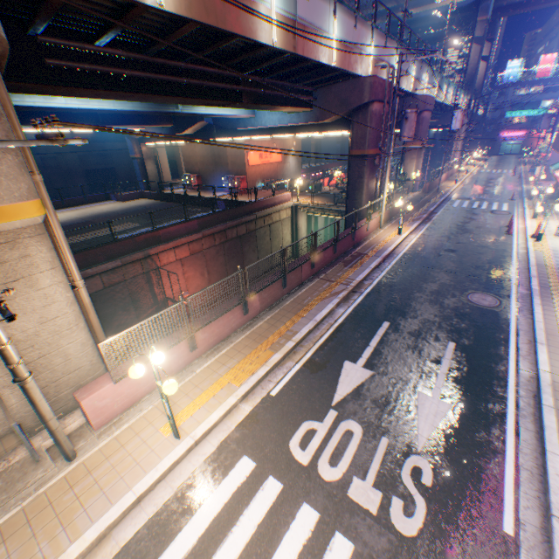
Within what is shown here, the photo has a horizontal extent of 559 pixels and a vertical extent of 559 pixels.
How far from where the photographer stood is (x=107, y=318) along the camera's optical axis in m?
16.7

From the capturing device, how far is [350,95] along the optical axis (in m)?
18.1

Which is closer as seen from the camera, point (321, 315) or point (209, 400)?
point (209, 400)

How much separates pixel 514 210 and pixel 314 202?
17177 mm

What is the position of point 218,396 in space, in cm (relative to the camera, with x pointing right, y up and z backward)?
(-161, -311, -739)

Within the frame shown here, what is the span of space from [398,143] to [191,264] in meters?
65.6

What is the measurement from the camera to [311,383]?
7.95 m

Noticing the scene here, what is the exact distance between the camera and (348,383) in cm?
788

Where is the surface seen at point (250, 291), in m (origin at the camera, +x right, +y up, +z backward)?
(-1.02, -0.41, -9.75)

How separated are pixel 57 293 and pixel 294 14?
1370 cm

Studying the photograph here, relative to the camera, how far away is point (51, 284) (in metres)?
6.48

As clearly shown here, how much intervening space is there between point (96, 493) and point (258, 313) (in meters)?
6.62

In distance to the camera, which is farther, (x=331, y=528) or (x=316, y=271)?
(x=316, y=271)

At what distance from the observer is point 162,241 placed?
18516 mm

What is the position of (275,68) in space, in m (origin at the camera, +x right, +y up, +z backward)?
(-0.21, 11.18, -14.82)

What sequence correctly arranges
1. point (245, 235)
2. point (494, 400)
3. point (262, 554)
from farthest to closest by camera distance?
point (245, 235), point (494, 400), point (262, 554)

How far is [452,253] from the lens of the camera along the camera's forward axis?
15.9 metres

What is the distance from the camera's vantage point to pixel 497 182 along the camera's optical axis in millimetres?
36000

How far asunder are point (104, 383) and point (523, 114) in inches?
3860

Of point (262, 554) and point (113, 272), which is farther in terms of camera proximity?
point (113, 272)

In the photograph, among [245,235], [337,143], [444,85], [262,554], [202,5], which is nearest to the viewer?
[262,554]

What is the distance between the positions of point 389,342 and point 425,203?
71.6 feet

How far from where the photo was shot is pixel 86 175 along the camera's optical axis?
137 ft
